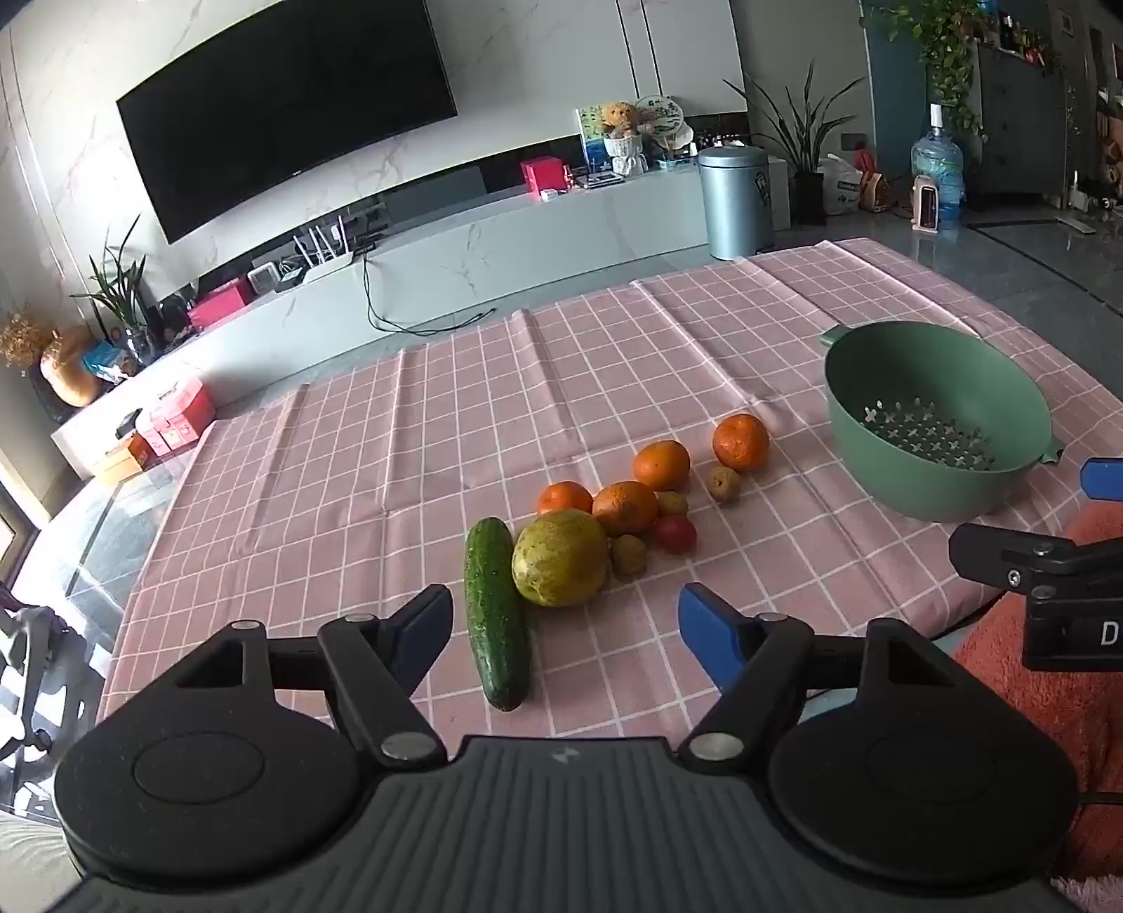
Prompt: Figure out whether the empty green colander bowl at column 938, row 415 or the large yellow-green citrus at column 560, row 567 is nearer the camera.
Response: The large yellow-green citrus is closer.

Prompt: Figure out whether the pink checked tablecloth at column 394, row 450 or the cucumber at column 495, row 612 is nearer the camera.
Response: The cucumber is closer.

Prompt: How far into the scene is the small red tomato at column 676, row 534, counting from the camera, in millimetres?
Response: Close to 353 millimetres.

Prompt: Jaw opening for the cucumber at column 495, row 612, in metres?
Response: Around 0.038 metres, I'd say.

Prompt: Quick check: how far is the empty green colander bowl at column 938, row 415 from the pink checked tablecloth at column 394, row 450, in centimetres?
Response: About 54.2 centimetres.

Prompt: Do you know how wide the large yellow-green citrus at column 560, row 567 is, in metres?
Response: It measures about 0.061 metres.

